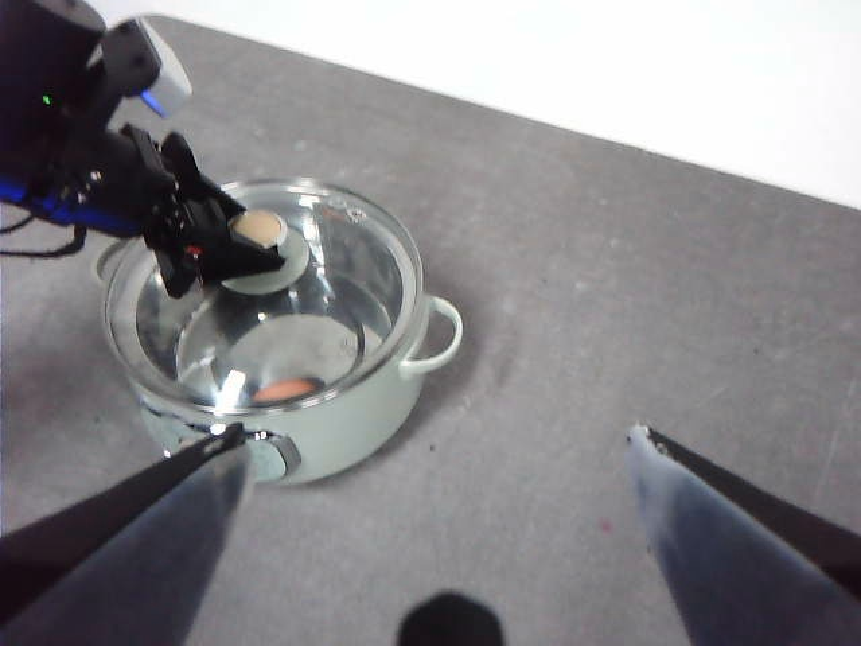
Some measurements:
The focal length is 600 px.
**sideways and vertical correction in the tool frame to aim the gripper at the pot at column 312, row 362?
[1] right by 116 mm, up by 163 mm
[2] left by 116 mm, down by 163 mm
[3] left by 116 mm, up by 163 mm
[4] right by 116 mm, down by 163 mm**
2

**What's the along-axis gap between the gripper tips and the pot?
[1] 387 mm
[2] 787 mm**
1

